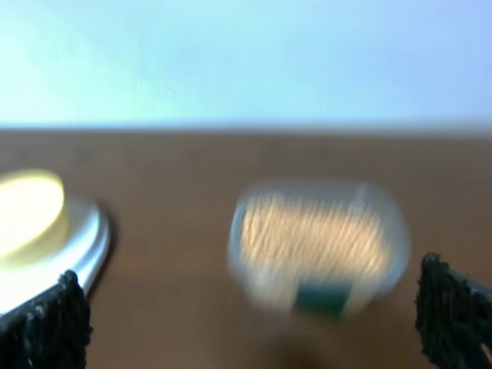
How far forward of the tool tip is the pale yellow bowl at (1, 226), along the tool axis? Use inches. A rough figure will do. 10 in
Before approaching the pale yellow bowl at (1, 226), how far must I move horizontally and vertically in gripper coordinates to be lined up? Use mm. left 274 mm, then down 128 mm
